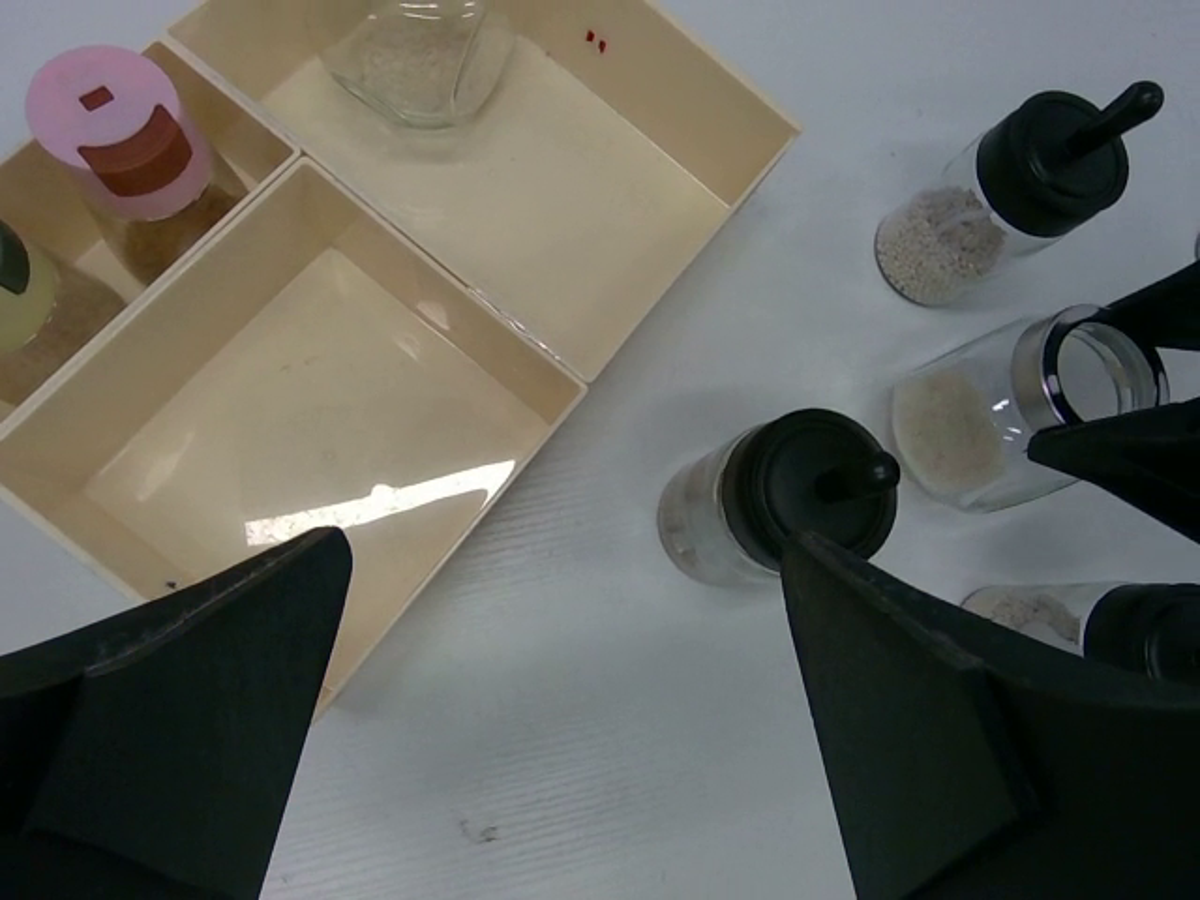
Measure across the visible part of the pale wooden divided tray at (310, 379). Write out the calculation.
Physical size ~ 16.6 cm
Opposite edges: (139, 598), (423, 253)
Size in the image = sqrt((423 - 139)**2 + (598 - 253)**2) = 447 px
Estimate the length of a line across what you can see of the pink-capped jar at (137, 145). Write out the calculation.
Physical size ~ 4.3 cm
Opposite edges: (80, 186), (186, 112)
Size in the image = sqrt((186 - 80)**2 + (186 - 112)**2) = 129 px
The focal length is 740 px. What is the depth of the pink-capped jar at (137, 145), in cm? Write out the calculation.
Distance from the camera = focal length * physical size / size in the image = 740 * 4.3 / 129 = 24.7 cm
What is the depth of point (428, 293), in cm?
31.9
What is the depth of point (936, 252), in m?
0.38
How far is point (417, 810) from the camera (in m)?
0.32
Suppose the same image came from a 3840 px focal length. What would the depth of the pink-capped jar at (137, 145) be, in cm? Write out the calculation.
Distance from the camera = focal length * physical size / size in the image = 3840 * 4.3 / 129 = 128.0 cm
